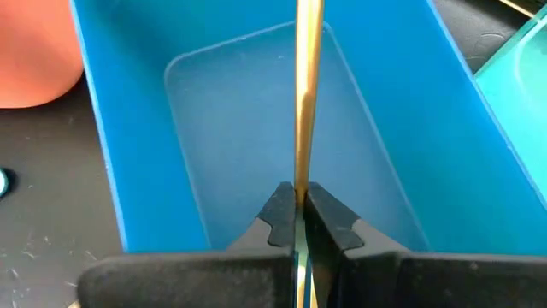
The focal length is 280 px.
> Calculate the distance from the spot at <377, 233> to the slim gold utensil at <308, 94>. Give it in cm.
4.2 cm
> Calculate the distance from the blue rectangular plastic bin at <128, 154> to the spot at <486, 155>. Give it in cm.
12.6 cm
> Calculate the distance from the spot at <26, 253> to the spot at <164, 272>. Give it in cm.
16.5 cm
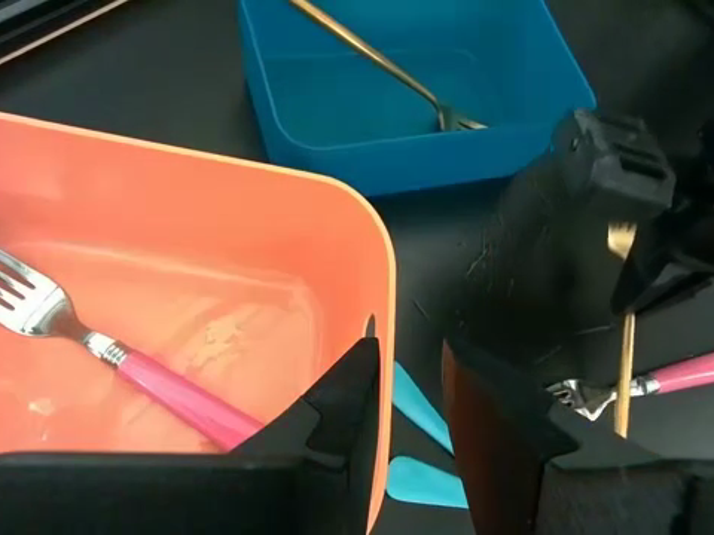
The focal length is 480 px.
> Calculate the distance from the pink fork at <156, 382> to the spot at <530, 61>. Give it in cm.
28.0 cm
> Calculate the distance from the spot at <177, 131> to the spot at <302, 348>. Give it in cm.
14.4 cm
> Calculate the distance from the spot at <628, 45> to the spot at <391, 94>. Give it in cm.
23.5 cm
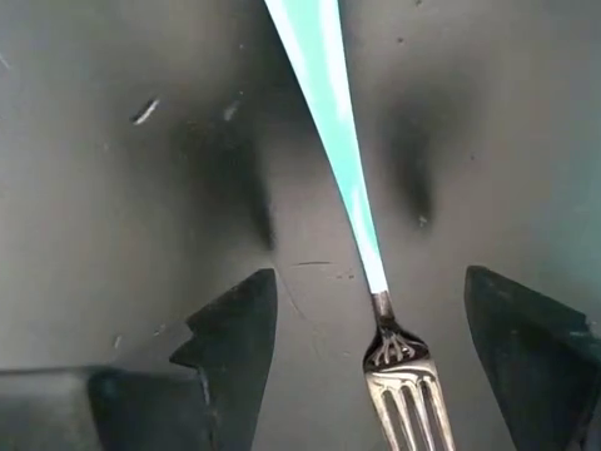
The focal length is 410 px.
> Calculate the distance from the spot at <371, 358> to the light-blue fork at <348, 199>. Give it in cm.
6.3 cm
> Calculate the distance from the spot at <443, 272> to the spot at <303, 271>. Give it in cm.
4.5 cm
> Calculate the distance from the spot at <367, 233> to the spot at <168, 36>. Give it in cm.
7.1 cm
